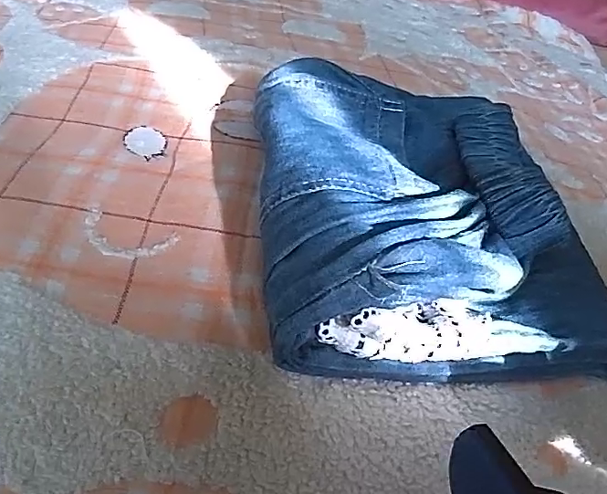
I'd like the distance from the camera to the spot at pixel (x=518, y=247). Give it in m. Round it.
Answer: 0.22
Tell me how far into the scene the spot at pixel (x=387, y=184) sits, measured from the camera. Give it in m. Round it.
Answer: 0.23
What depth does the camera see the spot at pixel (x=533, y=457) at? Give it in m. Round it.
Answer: 0.20
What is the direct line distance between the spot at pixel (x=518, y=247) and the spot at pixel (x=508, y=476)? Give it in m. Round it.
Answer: 0.15
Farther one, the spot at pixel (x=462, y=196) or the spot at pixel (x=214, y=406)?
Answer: spot at pixel (x=462, y=196)
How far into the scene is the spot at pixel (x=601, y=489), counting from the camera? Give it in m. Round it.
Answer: 0.20
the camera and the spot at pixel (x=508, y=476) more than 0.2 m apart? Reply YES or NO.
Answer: NO.
